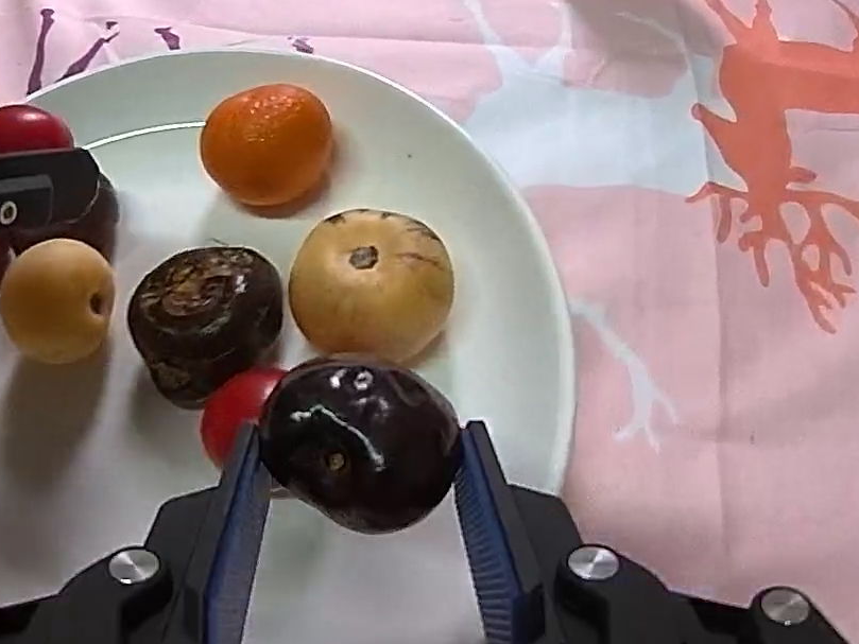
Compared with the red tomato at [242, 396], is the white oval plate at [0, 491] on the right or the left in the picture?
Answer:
left
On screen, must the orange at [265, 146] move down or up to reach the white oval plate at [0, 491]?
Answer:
down
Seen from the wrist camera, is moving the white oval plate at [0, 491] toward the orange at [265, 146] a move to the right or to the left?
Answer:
right
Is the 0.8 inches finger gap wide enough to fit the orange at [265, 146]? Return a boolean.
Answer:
false
